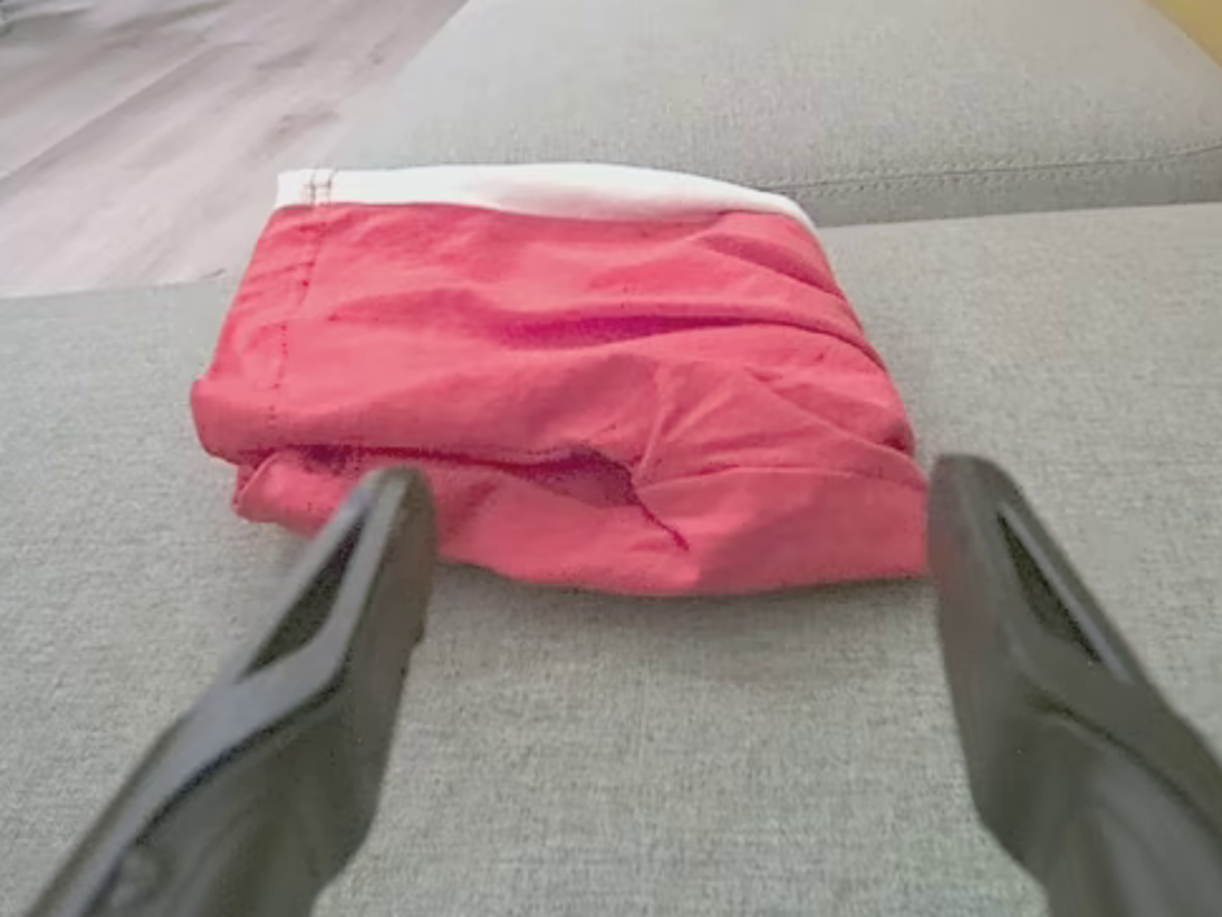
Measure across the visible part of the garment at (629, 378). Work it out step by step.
Real span: about 15.2 cm
Endpoints: (203, 378), (887, 378)
Span in the image = 887 - 203 = 684 px
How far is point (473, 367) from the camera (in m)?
0.26
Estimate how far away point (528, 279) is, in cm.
33.2
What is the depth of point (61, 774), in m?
0.25
